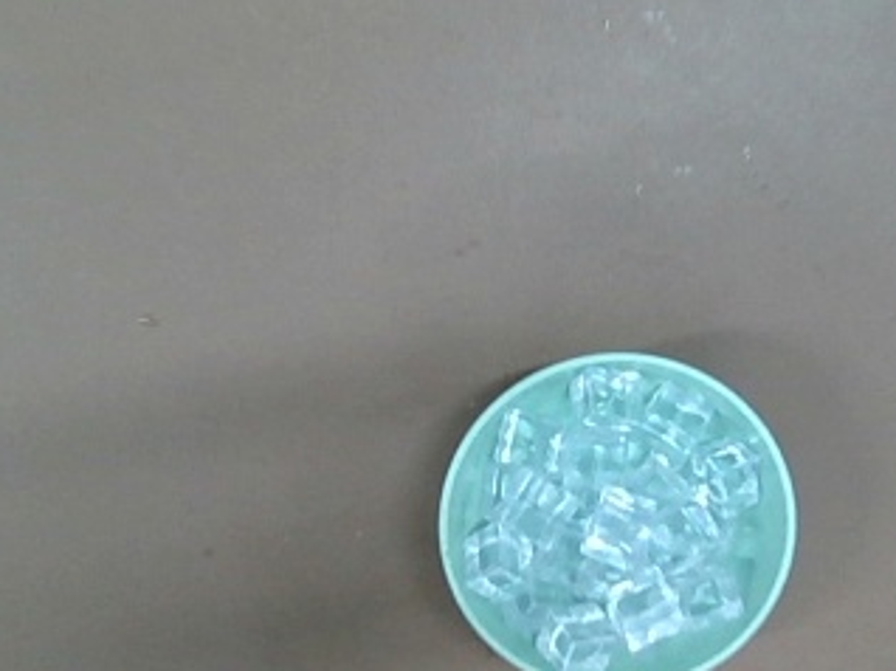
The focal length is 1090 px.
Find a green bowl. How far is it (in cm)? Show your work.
Pixel: (674, 661)
Endpoints: (440, 524), (795, 524)
Apparent size = 795 - 440 = 355 px
True size ≈ 13.4 cm
Depth = focal length * true size / apparent size = 1090 * 13.4 / 355 = 41.1 cm
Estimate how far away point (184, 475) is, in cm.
45.2
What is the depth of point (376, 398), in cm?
44.6
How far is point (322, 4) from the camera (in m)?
0.411
